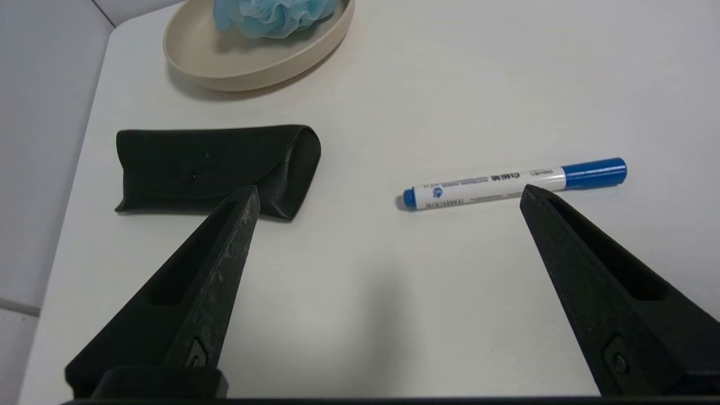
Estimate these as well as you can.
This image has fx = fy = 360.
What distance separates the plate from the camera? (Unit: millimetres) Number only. 392
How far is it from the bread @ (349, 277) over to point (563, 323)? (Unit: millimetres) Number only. not in this picture
